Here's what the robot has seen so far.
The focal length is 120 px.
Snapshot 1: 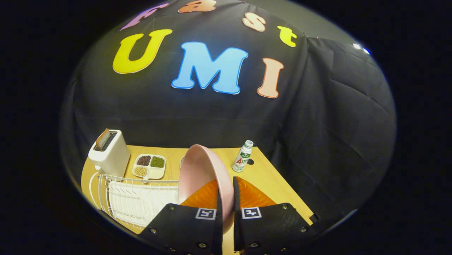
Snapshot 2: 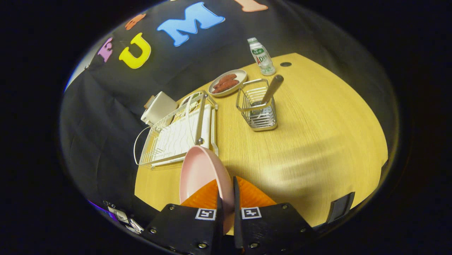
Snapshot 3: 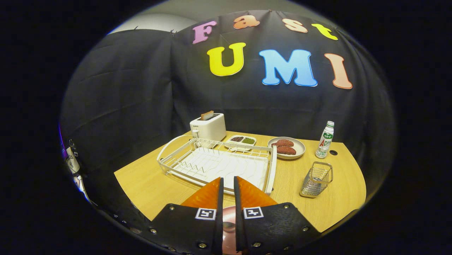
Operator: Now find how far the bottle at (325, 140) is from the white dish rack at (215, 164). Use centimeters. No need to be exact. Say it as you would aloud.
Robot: fifty centimetres
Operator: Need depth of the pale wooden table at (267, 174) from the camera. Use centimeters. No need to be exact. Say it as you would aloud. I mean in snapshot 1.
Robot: fifty-nine centimetres
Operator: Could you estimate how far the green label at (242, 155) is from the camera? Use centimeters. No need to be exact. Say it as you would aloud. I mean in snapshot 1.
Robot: fifty-one centimetres
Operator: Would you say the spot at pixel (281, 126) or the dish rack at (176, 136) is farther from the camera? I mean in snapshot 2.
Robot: the dish rack at (176, 136)
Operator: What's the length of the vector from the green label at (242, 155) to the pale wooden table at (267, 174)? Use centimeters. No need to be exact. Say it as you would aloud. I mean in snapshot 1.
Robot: twenty-four centimetres
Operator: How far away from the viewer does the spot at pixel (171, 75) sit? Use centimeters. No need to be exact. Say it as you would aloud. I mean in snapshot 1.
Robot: forty-four centimetres
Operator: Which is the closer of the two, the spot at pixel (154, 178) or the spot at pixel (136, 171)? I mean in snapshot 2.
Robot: the spot at pixel (154, 178)
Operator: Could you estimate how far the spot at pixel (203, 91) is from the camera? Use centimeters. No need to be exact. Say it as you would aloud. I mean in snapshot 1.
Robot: fifty-four centimetres
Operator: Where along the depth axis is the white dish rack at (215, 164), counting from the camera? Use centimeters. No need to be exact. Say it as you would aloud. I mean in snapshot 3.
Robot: forty-seven centimetres
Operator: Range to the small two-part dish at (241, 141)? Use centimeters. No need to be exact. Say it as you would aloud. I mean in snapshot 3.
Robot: sixty-six centimetres
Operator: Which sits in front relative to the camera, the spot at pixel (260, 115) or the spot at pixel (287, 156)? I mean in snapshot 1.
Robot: the spot at pixel (260, 115)
